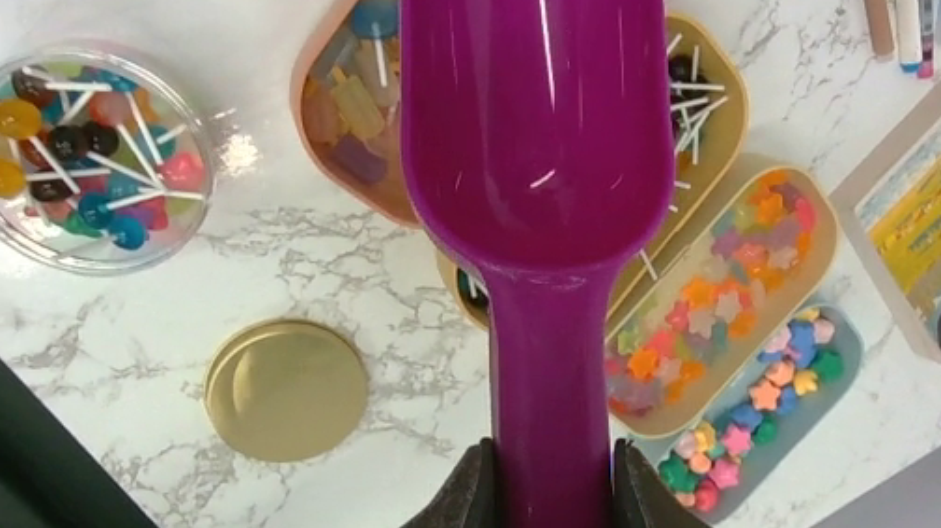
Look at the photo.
the gold lid at pixel (x=286, y=383) physical width:
3.3 inches
the gold lid at pixel (x=286, y=383) distance from viewpoint:
15.4 inches
the purple scoop at pixel (x=536, y=125) or the gummy tray at pixel (x=814, y=407) farther away:
the gummy tray
